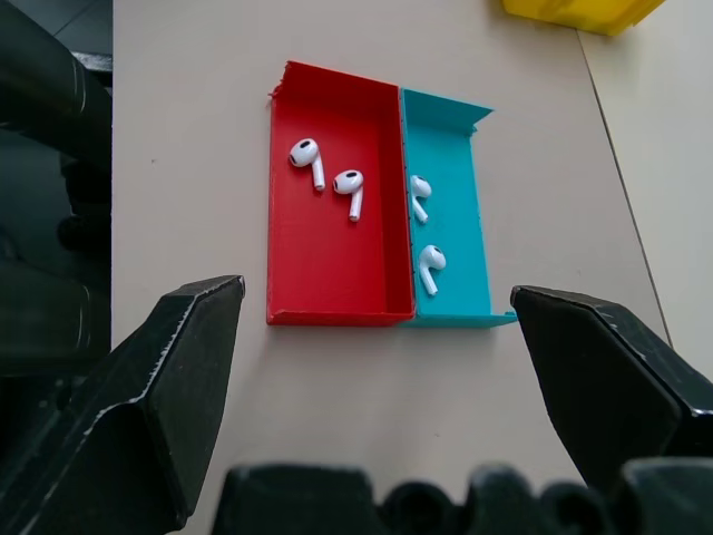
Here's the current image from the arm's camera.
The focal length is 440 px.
**Compute the depth of the spot at <474, 304> in camera coordinates.
Options: 17 cm | 27 cm**
27 cm

**need distance the spot at <173, 381> to the red tray at pixel <326, 176>
Options: 21 cm | 35 cm**
21 cm

**As seen in the photo, which lies farther from the camera: the red tray at pixel <326, 176> or the spot at <587, 338>?
Options: the red tray at pixel <326, 176> | the spot at <587, 338>**
the red tray at pixel <326, 176>

**Is the separation between the blue tray at pixel <423, 232> and the camera under 20 cm?
Options: Yes | No**
No

**How far from the camera would you say the spot at <412, 402> is?
Options: 24 cm | 14 cm | 8 cm**
24 cm

**How far does the blue tray at pixel <423, 232> sit from the spot at <412, 402>?
Options: 10 cm | 21 cm**
10 cm

**Give me the range from the camera to the spot at <313, 108>.
Options: 6 cm | 13 cm | 27 cm**
27 cm

**Who is nearer to the camera, the spot at <173, 381> or the spot at <354, 342>?
Options: the spot at <173, 381> | the spot at <354, 342>**
the spot at <173, 381>

